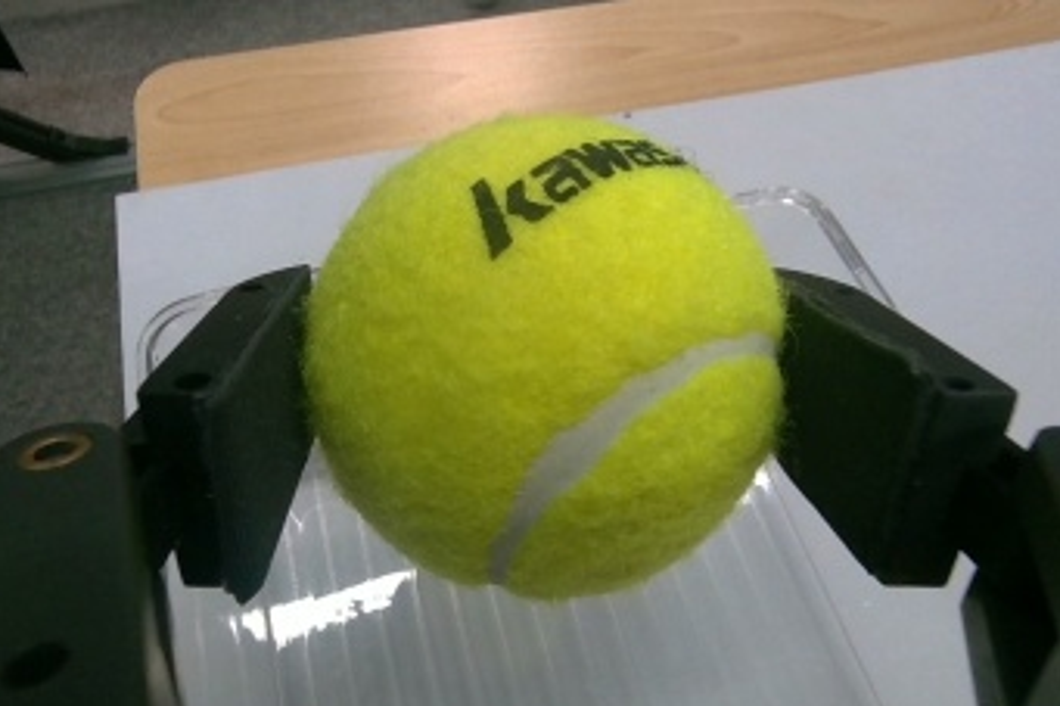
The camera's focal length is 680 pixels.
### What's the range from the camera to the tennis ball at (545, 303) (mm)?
62 mm

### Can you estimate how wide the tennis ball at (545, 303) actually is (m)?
0.053 m

